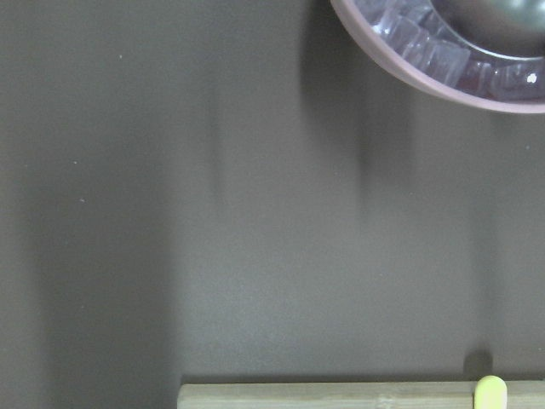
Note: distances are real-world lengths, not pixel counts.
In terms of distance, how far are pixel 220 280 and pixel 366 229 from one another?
0.343 feet

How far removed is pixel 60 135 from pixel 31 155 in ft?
0.075

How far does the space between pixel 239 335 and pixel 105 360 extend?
0.095m

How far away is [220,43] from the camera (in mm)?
249

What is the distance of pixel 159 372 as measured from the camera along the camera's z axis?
275mm

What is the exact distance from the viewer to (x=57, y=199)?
25.8cm

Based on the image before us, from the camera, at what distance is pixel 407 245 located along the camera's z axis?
26.8 centimetres

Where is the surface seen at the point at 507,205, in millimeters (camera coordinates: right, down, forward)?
(159, 2, 266)

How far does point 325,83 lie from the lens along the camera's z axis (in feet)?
0.831

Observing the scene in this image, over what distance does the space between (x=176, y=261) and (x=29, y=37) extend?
168 millimetres

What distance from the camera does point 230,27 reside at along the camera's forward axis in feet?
0.812

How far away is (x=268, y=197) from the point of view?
0.857 ft

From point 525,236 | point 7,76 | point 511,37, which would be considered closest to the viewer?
point 511,37

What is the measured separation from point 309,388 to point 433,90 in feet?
0.691

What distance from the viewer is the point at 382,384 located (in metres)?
0.277

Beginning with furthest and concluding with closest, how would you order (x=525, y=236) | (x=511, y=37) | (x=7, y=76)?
(x=525, y=236) → (x=7, y=76) → (x=511, y=37)

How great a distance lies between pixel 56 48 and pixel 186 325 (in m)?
0.198

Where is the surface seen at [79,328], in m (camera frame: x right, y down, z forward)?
(-0.133, 0.086, 0.269)

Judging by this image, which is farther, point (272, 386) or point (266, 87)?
point (272, 386)

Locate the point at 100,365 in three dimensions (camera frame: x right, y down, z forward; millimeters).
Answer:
(-120, 113, 273)

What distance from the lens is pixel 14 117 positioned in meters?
0.251

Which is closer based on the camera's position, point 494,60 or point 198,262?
point 494,60

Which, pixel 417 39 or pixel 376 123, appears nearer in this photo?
pixel 417 39
